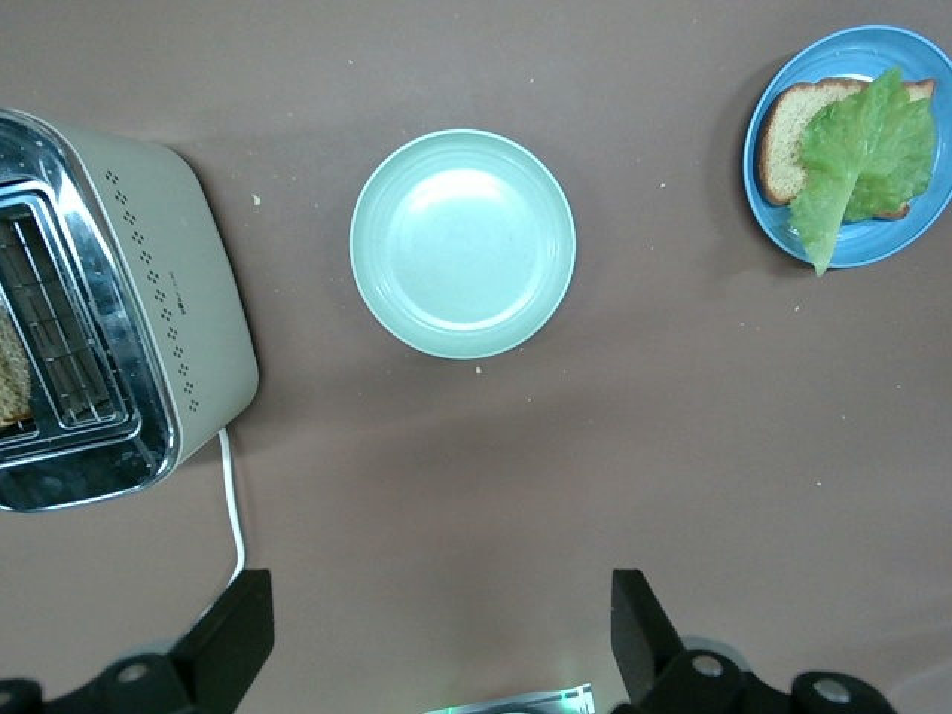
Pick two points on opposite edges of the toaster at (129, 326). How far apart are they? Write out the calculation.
True span ≈ 25.0 cm
Endpoints: (129, 140), (129, 493)
Apparent span = 493 − 140 = 353 px
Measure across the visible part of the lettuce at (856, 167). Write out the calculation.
True span ≈ 11.0 cm
Endpoints: (815, 116), (893, 212)
Apparent span = √((893 − 815)² + (212 − 116)²) = 124 px
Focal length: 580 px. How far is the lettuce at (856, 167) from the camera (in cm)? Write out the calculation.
Depth = focal length × true span / apparent span = 580 × 11.0 / 124 = 51.5 cm
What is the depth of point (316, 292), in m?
0.54
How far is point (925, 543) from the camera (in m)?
0.62
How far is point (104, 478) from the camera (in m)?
0.38
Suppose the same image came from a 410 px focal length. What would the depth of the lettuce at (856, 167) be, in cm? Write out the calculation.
Depth = focal length × true span / apparent span = 410 × 11.0 / 124 = 36.4 cm
